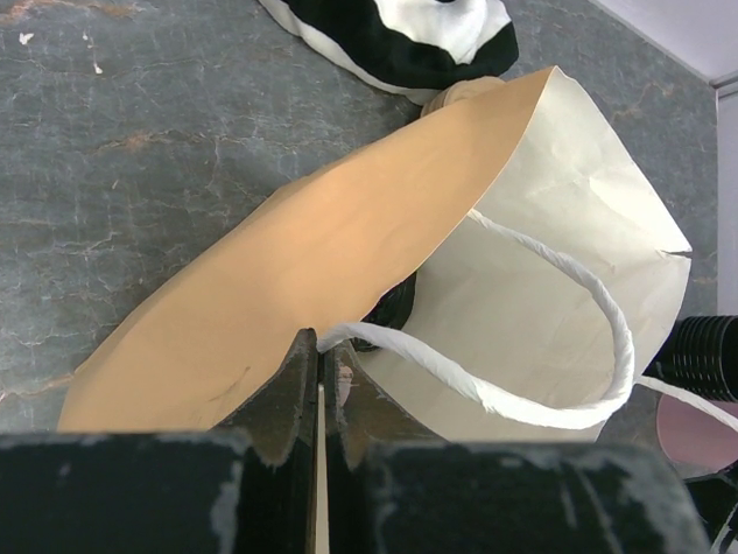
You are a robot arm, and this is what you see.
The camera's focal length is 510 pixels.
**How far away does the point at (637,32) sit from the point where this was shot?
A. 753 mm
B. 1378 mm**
A

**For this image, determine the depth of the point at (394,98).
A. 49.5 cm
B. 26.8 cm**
A

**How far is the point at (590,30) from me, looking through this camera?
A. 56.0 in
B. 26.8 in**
B

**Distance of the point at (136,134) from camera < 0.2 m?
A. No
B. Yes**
A

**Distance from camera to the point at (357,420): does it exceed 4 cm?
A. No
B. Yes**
B

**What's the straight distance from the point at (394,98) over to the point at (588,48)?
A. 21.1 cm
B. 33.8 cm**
B

